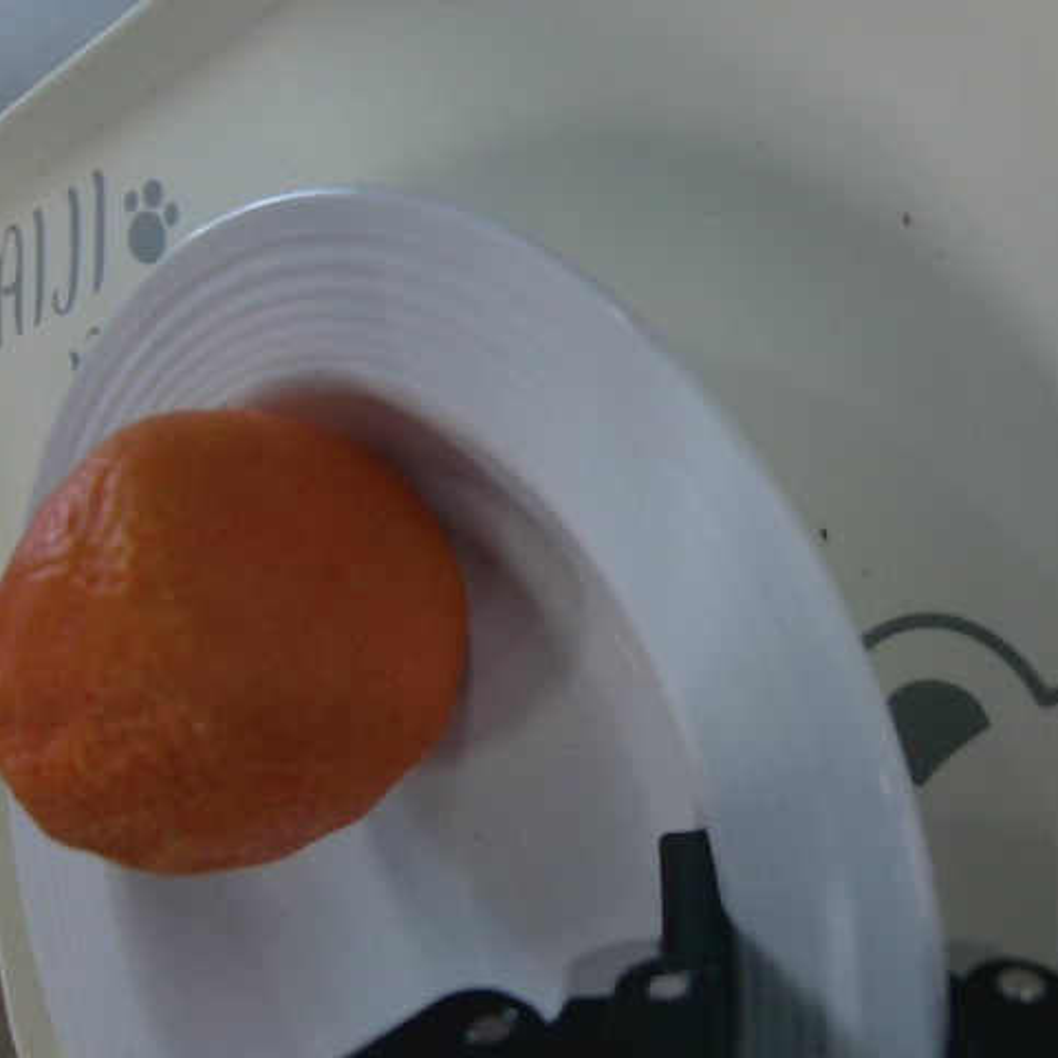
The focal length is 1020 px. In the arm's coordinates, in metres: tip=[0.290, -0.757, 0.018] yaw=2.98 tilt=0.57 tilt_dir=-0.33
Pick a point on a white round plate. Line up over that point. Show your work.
White round plate: at (673, 673)
Where the gripper would land: (764, 882)
Offset right in the picture ≈ 0.011 m, after correcting for the viewing angle (in raw pixels, the point is left of the landing spot)
Offset up in the picture ≈ 0.041 m
Picture right, in the arm's axes = (cos(yaw), sin(yaw)) = (cos(2.98), sin(2.98)) = (-0.987, 0.161)
Picture up, in the arm's axes = (-sin(yaw), cos(yaw)) = (-0.161, -0.987)
Move = offset right * picture right + offset up * picture up = 0.011 * (-0.987, 0.161) + 0.041 * (-0.161, -0.987) = (-0.017, -0.039) m
New position = tip + move = (0.290, -0.757) + (-0.017, -0.039) = (0.273, -0.796) m
Length of the move = sqrt((-0.017)^2 + (-0.039)^2) = 0.043 m
Lined up before moving (within 0.02 m)? 0.043 >= 0.02, so no
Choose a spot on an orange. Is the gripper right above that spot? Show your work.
Orange: at (225, 629)
Where the gripper would land: (764, 882)
Offset right in the picture ≈ -0.050 m
Offset up in the picture ≈ 0.047 m
Picture right, in the arm's axes = (cos(yaw), sin(yaw)) = (cos(2.98), sin(2.98)) = (-0.987, 0.161)
Picture up, in the arm's axes = (-sin(yaw), cos(yaw)) = (-0.161, -0.987)
Move = offset right * picture right + offset up * picture up = -0.050 * (-0.987, 0.161) + 0.047 * (-0.161, -0.987) = (0.042, -0.054) m
New position = tip + move = (0.290, -0.757) + (0.042, -0.054) = (0.332, -0.811) m
Length of the move = sqrt(0.042^2 + (-0.054)^2) = 0.068 m
Lined up (within 0.02 m)? 0.068 >= 0.02, so no
